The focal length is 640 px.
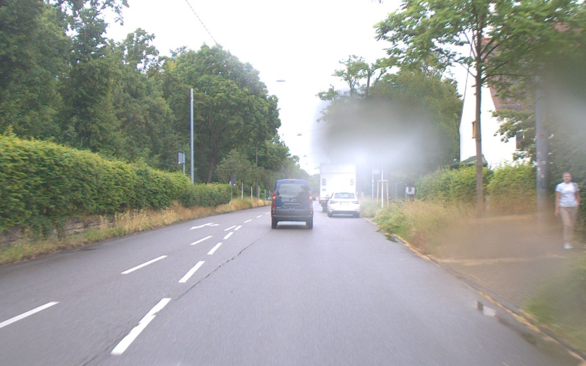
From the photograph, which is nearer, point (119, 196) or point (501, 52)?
point (501, 52)

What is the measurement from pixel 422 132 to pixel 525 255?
46977 millimetres

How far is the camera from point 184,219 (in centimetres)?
3188

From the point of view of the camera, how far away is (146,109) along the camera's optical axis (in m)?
56.6

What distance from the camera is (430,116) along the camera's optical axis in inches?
2283

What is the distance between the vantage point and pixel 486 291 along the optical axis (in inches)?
378

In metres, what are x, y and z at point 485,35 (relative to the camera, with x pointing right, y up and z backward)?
(4.30, 3.14, -14.30)

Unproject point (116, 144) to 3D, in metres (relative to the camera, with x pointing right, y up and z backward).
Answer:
(-11.18, 2.34, -41.03)

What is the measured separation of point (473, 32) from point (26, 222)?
11.2 meters

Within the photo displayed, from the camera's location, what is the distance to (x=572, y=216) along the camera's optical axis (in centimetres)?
1470

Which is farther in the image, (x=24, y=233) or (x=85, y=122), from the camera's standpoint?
(x=85, y=122)

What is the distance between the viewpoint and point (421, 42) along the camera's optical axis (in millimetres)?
13081

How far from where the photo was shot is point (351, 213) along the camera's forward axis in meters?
36.5

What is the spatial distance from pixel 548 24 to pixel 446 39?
203cm

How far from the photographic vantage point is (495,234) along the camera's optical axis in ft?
45.6

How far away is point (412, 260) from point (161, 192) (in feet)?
57.8

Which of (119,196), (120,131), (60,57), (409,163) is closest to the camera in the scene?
(119,196)

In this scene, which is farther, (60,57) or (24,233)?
(60,57)

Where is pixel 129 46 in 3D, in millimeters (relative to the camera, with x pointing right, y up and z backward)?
(-16838, 13407, -66565)

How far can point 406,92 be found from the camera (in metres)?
72.1

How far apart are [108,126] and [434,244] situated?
2885cm

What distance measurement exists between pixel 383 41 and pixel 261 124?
61501 mm

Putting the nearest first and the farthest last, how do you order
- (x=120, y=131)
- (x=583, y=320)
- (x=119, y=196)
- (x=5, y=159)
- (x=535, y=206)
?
(x=583, y=320), (x=5, y=159), (x=535, y=206), (x=119, y=196), (x=120, y=131)
